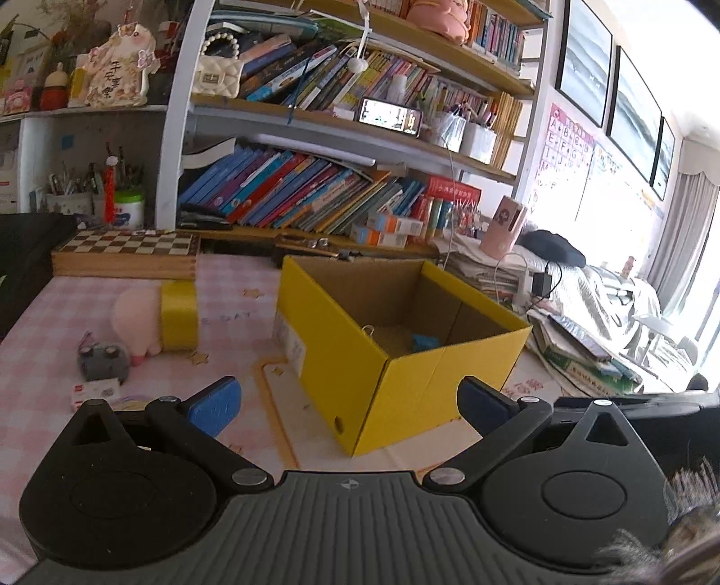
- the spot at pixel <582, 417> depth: 75 mm
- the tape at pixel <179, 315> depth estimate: 328 mm
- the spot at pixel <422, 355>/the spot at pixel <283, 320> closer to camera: the spot at pixel <422, 355>
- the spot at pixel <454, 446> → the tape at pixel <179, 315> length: 326 mm
